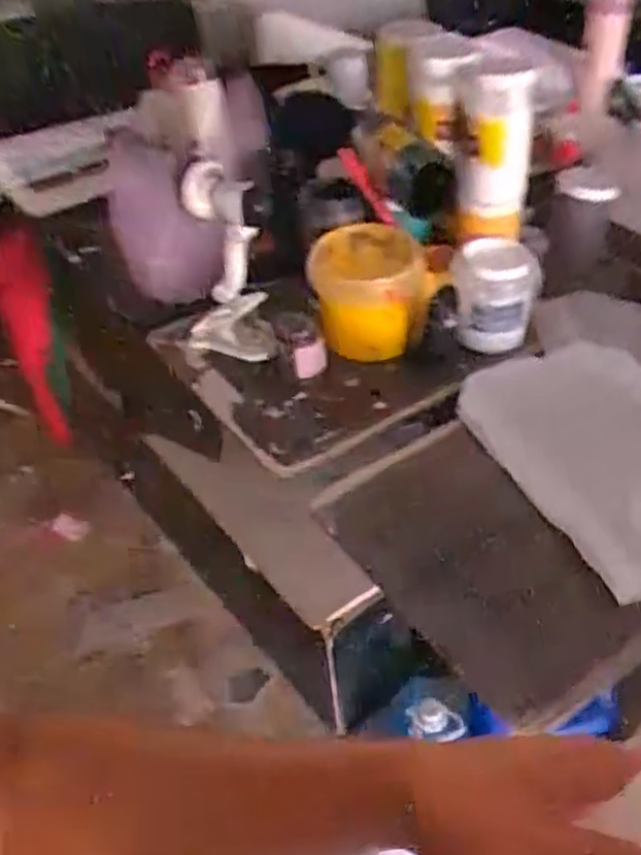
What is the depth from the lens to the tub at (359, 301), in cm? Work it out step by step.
Edge pixels: (366, 223), (366, 363)
Physical span across the line of sight ~ 21.1 cm
Span in the image = 363 - 223 = 140 px
Focal length ~ 750 px
Distance = focal length * physical span / span in the image = 750 * 21.1 / 140 = 113.0 cm
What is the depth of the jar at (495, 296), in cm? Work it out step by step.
Edge pixels: (496, 237), (495, 356)
Physical span across the line of sight ~ 17.9 cm
Span in the image = sqrt((496 - 495)**2 + (356 - 237)**2) = 119 px
Distance = focal length * physical span / span in the image = 750 * 17.9 / 119 = 112.8 cm
